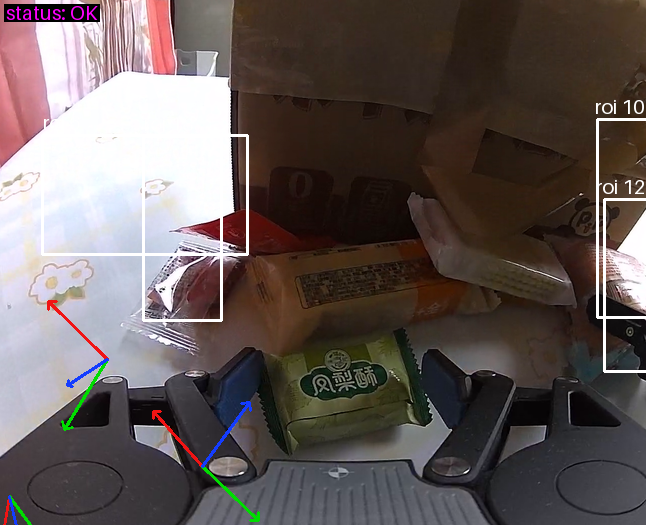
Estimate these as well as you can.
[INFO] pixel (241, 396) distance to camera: 12 cm
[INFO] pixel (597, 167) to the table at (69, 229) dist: 34 cm
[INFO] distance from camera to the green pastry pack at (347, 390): 15 cm
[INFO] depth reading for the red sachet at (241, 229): 19 cm
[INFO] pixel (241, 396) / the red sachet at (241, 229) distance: 10 cm
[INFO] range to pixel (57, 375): 15 cm
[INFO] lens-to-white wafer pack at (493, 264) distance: 17 cm
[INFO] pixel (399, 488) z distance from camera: 5 cm
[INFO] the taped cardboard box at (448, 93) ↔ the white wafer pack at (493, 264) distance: 9 cm
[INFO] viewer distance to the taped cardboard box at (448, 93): 16 cm
